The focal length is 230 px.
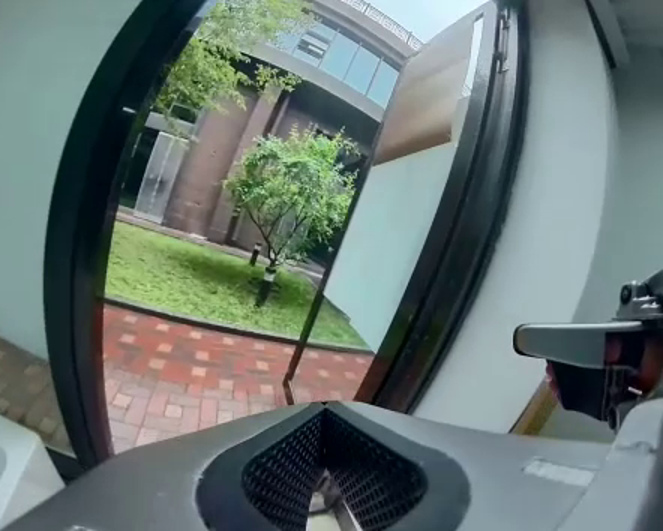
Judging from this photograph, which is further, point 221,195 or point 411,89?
point 221,195

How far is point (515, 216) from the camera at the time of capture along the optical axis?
1.840ft

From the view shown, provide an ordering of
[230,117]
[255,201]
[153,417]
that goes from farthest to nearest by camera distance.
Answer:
[230,117], [255,201], [153,417]

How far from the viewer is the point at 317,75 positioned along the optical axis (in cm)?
579.1

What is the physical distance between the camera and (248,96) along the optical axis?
216.67 inches

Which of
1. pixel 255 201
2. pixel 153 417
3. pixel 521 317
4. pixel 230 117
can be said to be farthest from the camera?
pixel 230 117

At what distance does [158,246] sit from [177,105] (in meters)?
4.628

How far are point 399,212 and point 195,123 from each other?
23.087 ft

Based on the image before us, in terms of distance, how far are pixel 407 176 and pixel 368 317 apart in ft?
2.015

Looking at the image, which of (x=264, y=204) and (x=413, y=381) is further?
(x=264, y=204)

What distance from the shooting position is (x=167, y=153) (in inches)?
202.27

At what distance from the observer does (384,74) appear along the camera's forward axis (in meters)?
6.507

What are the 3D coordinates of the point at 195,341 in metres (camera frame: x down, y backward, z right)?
(0.611, -1.593, -1.103)

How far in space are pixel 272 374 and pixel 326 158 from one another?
3051mm

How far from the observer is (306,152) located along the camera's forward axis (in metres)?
3.254

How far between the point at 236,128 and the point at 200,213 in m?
2.668

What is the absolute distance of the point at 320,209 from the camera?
3.302 metres

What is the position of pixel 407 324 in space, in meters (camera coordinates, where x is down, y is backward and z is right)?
(0.182, -0.672, 0.236)

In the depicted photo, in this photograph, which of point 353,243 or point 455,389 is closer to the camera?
point 455,389

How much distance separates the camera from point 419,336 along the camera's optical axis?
656 mm

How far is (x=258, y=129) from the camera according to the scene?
564.4 centimetres

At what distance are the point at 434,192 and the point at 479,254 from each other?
27.9cm

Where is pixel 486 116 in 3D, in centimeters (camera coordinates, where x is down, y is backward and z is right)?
(-50.2, -60.9, 52.0)
